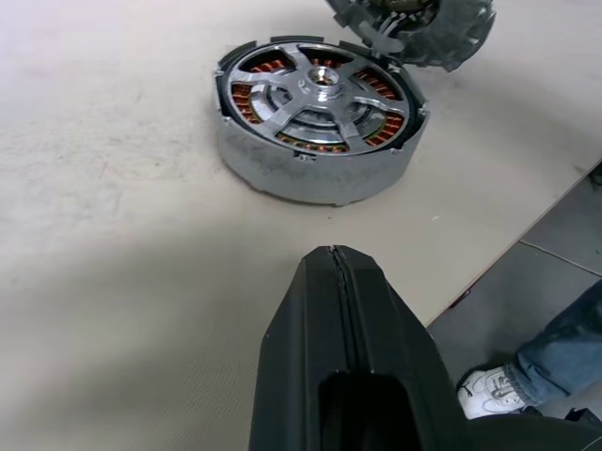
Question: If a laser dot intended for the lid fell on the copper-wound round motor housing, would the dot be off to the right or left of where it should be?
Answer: left

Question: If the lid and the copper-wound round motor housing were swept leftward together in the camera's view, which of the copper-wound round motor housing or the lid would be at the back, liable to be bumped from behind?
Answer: the lid

